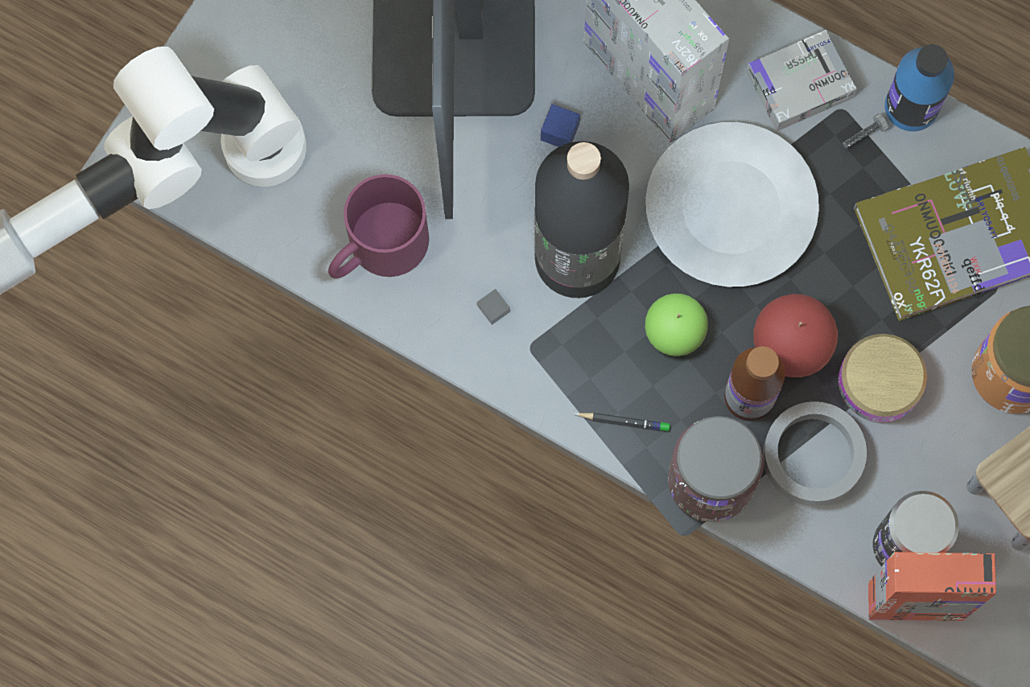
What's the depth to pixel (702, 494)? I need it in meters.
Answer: 2.30
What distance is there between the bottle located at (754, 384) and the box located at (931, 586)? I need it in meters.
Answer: 0.26
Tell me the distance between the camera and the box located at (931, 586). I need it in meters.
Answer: 2.21
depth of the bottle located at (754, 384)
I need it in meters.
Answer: 2.32
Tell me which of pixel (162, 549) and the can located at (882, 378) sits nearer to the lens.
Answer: can located at (882, 378)
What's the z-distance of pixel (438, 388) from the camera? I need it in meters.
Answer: 3.38
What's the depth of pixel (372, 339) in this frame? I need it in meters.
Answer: 2.47
